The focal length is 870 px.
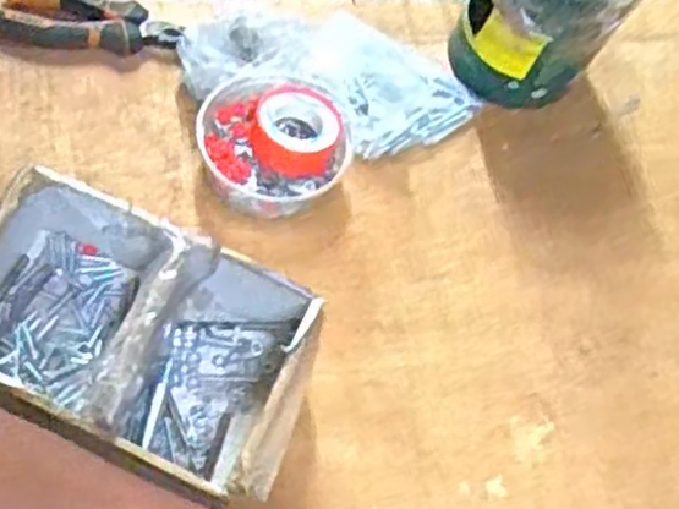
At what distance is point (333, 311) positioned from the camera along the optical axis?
24.91 inches

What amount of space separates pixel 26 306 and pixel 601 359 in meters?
0.40

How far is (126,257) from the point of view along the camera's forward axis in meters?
0.59

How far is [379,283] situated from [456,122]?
0.498 ft

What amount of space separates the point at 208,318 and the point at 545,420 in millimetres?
237

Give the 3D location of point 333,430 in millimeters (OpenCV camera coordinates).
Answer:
(-6, 118, 593)

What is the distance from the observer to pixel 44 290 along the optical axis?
0.58 metres

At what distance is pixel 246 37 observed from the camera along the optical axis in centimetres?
70.2

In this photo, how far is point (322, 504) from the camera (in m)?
0.56

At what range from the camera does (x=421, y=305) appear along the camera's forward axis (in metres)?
0.66

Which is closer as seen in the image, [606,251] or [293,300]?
[293,300]

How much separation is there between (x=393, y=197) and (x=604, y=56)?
0.23 metres

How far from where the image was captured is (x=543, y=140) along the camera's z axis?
750 millimetres

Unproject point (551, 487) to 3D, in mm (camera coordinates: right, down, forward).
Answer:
(133, 154, 611)

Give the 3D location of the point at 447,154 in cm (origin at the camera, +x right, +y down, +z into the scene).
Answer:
(7.6, -7.5, 72.0)

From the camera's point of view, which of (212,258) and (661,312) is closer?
(212,258)

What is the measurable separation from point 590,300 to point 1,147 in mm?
450

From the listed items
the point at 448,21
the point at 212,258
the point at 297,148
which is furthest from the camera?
the point at 448,21

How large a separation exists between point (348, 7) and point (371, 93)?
8.9cm

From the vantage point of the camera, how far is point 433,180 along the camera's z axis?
708 mm

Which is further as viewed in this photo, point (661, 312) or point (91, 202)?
point (661, 312)

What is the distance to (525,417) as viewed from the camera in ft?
2.07

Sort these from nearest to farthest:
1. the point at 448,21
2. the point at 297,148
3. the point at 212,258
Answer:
1. the point at 212,258
2. the point at 297,148
3. the point at 448,21
